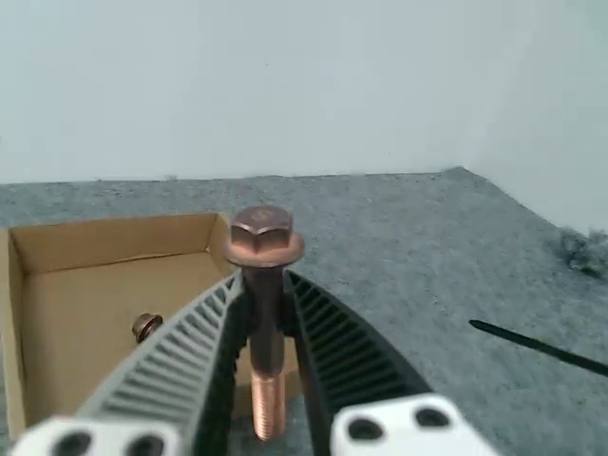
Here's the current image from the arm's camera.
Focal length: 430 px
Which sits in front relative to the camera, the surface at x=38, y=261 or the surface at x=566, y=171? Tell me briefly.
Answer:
Closer: the surface at x=38, y=261
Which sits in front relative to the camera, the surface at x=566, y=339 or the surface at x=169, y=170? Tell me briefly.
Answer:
Closer: the surface at x=566, y=339
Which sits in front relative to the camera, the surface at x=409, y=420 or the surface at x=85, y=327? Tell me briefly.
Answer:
Closer: the surface at x=409, y=420
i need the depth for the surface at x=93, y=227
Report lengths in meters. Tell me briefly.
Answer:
Looks like 0.301 m.
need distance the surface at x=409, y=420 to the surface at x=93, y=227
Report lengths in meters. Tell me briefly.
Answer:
I get 0.286 m.
